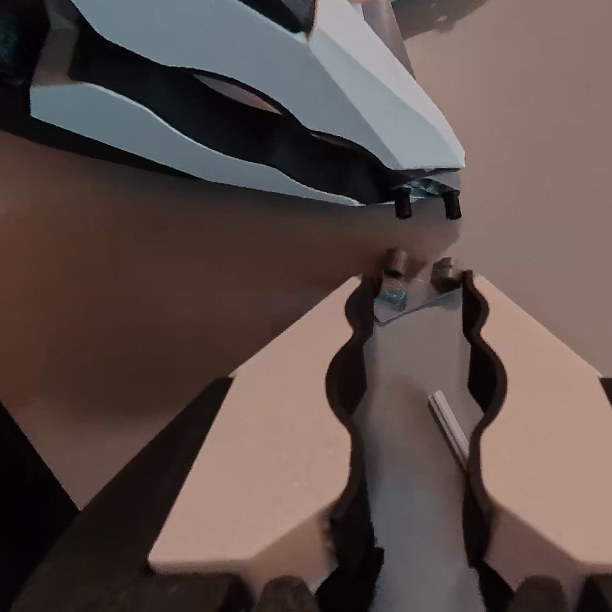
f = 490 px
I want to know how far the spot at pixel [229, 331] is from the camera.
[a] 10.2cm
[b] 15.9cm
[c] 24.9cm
b
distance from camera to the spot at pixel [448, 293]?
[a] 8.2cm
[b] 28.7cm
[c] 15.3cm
c
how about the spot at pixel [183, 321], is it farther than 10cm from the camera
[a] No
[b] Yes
b
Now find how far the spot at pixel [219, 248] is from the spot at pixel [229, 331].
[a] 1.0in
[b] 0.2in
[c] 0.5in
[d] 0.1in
a
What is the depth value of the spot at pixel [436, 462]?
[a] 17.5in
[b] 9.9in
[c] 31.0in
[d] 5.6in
d
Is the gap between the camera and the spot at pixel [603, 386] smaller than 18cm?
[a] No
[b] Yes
b
